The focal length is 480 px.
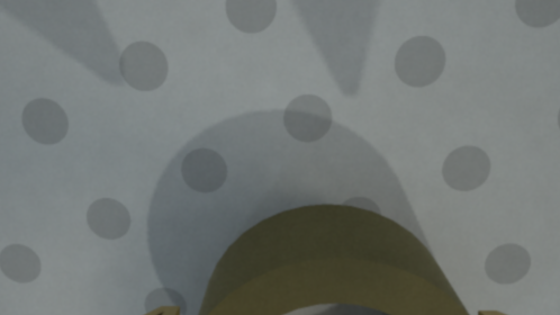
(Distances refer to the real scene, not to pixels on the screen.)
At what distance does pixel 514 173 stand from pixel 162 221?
14.4 centimetres

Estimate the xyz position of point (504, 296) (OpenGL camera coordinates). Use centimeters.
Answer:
(9.6, -5.9, -20.7)

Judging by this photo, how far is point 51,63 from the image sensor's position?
185 mm

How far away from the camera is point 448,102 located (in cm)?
18.6

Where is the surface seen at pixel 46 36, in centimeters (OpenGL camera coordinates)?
(-8.9, 4.6, -18.2)

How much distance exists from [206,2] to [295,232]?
0.090m

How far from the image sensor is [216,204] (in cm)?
19.9

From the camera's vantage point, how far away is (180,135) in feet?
0.628

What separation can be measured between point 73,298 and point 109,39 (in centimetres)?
11.5

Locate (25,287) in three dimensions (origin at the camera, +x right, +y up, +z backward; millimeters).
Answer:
(-113, -58, -211)

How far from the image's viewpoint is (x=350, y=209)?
0.634 feet

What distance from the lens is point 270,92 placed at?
186mm

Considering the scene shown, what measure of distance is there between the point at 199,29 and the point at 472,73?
10.4cm

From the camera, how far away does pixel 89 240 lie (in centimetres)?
20.4

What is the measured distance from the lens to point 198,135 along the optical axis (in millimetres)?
191

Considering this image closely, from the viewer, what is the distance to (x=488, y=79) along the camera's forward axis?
183 mm
